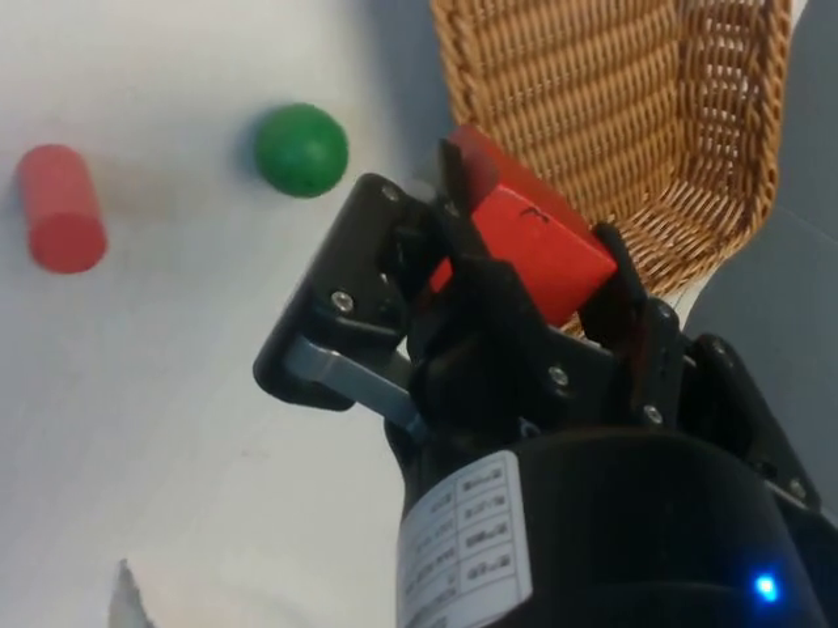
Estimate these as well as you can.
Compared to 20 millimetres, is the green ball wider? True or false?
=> true
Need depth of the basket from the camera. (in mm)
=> 466
